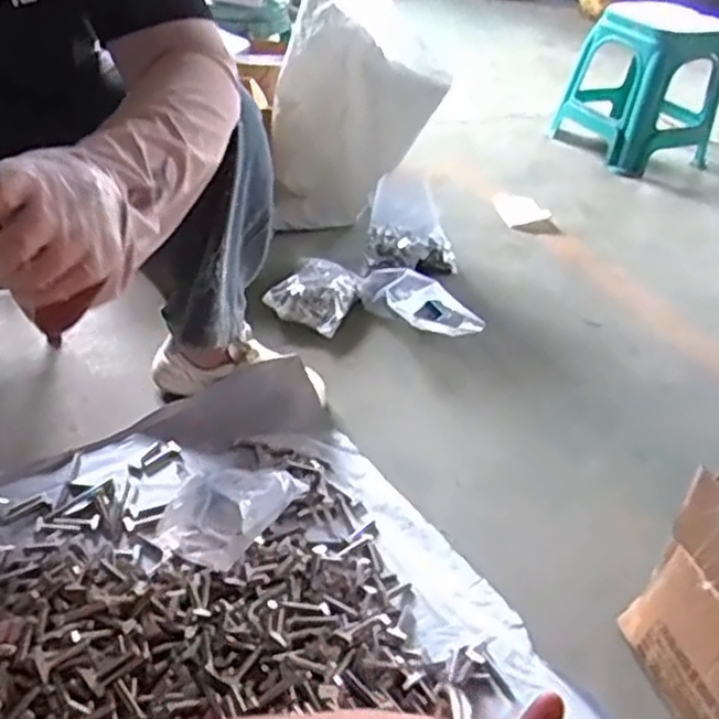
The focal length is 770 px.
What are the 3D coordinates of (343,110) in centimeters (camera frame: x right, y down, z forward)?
(-3.3, -50.8, 154.3)

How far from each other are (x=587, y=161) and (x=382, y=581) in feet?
5.495

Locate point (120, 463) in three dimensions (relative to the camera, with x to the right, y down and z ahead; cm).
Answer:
(-32.6, 14.1, 104.9)

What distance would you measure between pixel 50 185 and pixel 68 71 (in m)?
0.404

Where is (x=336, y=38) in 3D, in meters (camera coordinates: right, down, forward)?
(-0.043, -0.622, 1.449)

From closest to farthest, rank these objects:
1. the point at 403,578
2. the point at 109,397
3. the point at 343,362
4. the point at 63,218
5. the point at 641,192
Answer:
the point at 63,218 < the point at 403,578 < the point at 109,397 < the point at 343,362 < the point at 641,192

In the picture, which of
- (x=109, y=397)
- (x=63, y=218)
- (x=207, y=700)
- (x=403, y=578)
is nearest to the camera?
(x=63, y=218)

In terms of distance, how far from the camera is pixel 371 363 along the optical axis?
1285mm

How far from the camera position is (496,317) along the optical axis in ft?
4.829

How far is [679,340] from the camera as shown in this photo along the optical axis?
4.921 feet

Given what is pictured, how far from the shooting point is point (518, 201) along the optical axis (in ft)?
6.236

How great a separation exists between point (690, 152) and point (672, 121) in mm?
251

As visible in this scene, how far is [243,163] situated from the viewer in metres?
0.828

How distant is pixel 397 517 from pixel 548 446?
268mm

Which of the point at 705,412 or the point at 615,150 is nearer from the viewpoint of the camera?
the point at 705,412

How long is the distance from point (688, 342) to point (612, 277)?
201mm

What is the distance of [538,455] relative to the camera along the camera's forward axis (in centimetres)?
114.9

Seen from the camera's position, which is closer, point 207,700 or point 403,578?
point 207,700

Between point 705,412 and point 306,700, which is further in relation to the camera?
point 705,412

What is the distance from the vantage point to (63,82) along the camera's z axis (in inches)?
30.43

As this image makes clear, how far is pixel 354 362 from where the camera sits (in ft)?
4.199

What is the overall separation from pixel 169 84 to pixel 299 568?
1.830 ft

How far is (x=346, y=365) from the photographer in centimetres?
127.7
